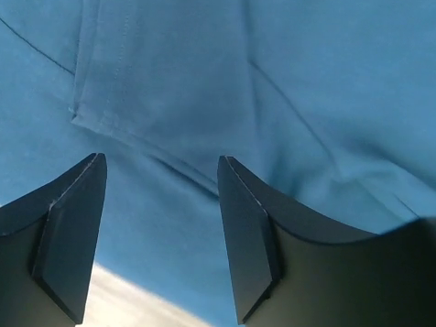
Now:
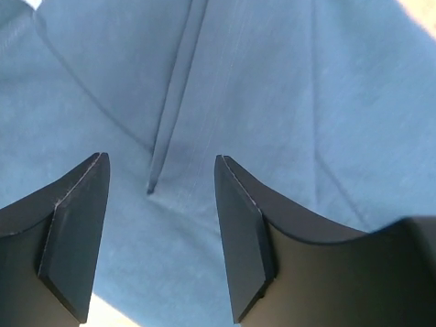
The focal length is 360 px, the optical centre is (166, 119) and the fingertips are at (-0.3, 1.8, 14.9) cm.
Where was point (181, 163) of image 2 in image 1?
[103, 83]
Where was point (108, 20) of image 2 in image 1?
out of view
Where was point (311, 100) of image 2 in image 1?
[239, 0]
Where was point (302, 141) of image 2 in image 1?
[235, 47]
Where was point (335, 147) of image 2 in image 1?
[275, 55]
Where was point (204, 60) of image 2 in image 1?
out of view
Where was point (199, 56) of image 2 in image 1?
out of view
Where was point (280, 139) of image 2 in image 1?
[210, 48]
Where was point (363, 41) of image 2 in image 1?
out of view
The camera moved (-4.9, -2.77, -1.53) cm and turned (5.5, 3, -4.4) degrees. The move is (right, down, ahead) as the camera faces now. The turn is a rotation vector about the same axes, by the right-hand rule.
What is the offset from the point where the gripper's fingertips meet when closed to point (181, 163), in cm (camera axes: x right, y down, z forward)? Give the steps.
Match in image 1: (103, 83)
Lens distortion: small
Corrected for the turn = (103, 83) rotated by (-5.5, -3, 4.4) degrees = (85, 112)
Shift in x = 85 - 181 = -96 px
Pixels from centre = 85 - 166 = -81 px
Depth = (focal length × move right - pixels from centre × move ahead) / shift = (360 × (-4.9) - (-81) × (-1.53)) / (-96) = (-1764 - 123.93) / (-96) = -1887.93 / (-96) = 19.7 cm
Right of the camera = (x - centre x) × depth / focal length = (181 - 166) × 19.7 / 360 = 0.8 cm
Down from the camera = (y - centre y) × depth / focal length = (163 - 119) × 19.7 / 360 = 2.4 cm
Offset = (right, down, depth) - fingertips = (0.8, 2.4, 19.7) - (-0.3, 1.8, 14.9) = (1.1, 0.6, 4.8) cm
Between the fingers? no
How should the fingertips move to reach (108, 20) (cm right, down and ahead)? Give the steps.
Match in image 1: out of view, so can't triangulate
Depth ≈ 19.0 cm
Right of the camera = (x - centre x) × depth / focal length = (108 - 166) × 19.0 / 360 = -3.1 cm
Down from the camera = (y - centre y) × depth / focal length = (20 - 119) × 19.0 / 360 = -5.2 cm
Offset = (right, down, depth) - fingertips = (-3.1, -5.2, 19.0) - (-0.3, 1.8, 14.9) = (-2.8, -7.0, 4.1) cm
Between the fingers? no
